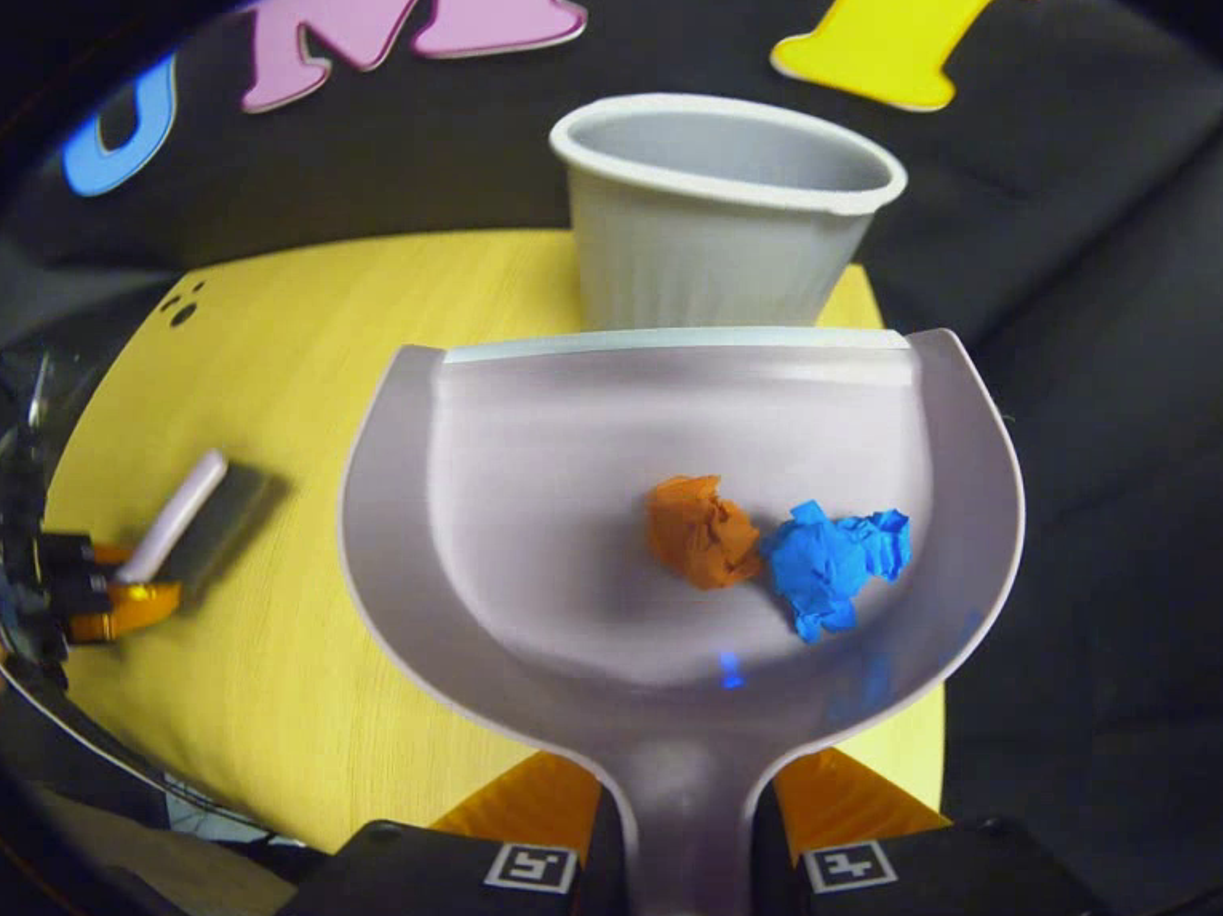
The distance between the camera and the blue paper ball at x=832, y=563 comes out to 15 cm.
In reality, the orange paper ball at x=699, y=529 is 3 cm wide.
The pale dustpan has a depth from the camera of 16 cm.
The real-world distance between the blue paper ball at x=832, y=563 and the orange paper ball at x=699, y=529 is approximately 4 cm.
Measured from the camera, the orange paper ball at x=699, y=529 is 16 cm away.
